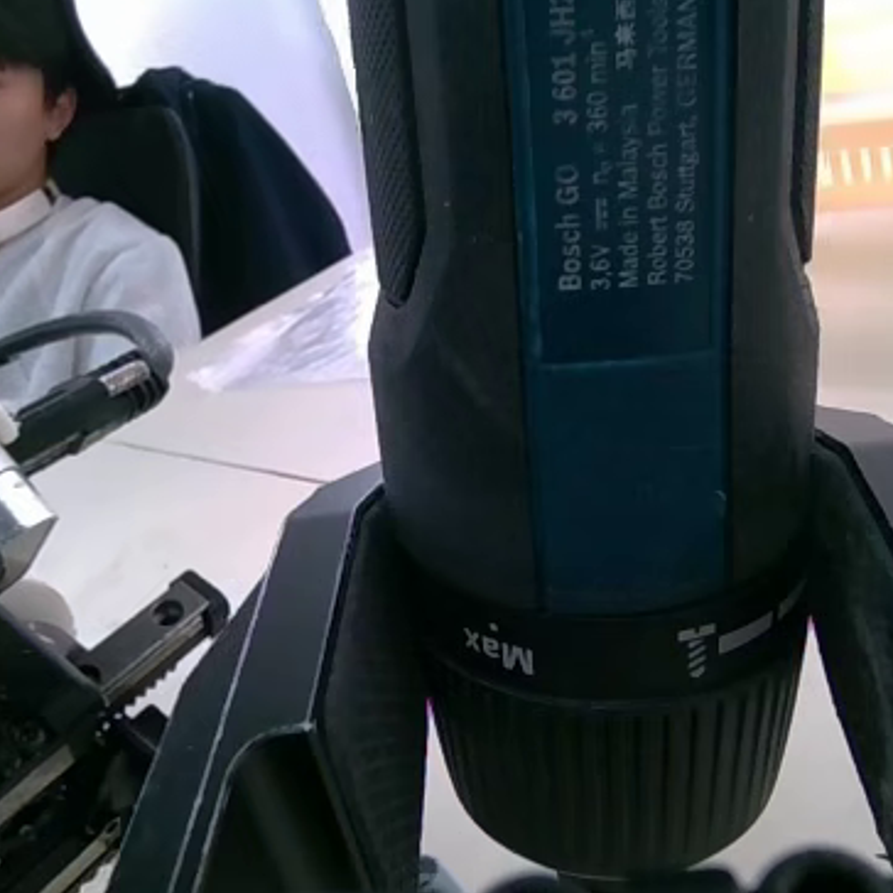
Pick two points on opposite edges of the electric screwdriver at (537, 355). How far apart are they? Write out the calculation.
Real span ≈ 3.4 cm
Edges: (371, 355), (815, 355)
Apparent span = 815 - 371 = 444 px
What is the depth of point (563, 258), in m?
0.06
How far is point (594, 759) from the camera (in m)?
0.08
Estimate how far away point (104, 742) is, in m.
0.17
